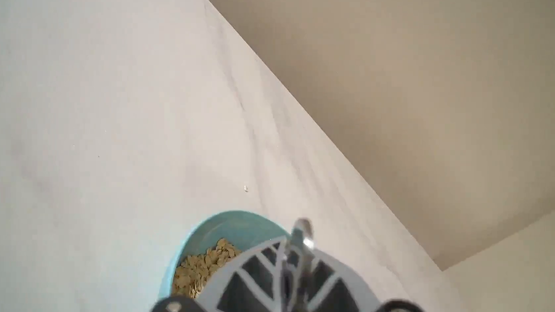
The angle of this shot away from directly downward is 67 degrees.
